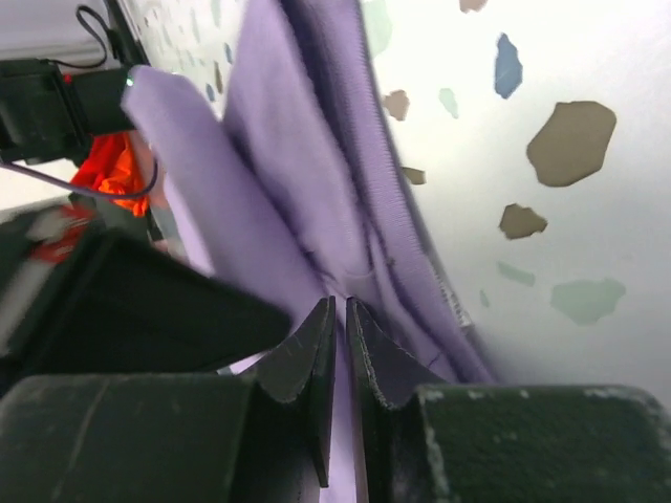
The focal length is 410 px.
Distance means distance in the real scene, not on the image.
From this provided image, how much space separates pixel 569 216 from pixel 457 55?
0.143 feet

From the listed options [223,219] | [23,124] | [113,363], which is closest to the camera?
[113,363]

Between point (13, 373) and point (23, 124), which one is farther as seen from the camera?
point (23, 124)

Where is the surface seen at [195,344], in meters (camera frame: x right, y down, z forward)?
(-0.052, 0.030, 0.143)

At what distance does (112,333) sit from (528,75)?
0.446ft

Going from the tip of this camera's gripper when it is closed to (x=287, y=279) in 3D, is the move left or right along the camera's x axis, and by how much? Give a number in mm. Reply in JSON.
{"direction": "left", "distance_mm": 20}

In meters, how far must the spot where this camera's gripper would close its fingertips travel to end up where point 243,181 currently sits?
0.061

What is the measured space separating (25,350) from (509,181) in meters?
0.137

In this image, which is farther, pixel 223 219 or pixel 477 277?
pixel 223 219

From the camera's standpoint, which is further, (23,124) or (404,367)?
(23,124)

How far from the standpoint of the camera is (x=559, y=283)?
9.1 centimetres

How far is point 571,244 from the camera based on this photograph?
85 mm

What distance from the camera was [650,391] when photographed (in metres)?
0.033

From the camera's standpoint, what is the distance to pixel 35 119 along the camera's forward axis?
35.8 cm

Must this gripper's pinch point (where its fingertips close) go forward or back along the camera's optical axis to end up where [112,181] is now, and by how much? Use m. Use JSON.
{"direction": "forward", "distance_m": 0.593}

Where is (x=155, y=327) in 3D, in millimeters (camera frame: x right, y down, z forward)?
(-63, 23, 137)

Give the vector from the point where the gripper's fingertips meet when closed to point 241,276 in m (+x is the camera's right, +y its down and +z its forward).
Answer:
(-0.037, -0.011, 0.007)

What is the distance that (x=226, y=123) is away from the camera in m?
0.175

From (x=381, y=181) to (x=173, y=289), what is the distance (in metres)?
0.080

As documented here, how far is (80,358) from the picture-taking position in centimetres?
12.6

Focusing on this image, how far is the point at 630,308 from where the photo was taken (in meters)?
0.079

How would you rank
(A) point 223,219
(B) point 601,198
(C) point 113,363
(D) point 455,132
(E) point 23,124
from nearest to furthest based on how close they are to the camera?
(B) point 601,198, (D) point 455,132, (C) point 113,363, (A) point 223,219, (E) point 23,124

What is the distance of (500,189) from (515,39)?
3.1 cm

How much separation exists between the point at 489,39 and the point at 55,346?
0.141 metres

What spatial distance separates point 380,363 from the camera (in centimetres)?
8.9

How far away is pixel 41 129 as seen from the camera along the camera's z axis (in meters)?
0.362

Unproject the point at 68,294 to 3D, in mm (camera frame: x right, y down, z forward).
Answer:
(-83, 11, 123)
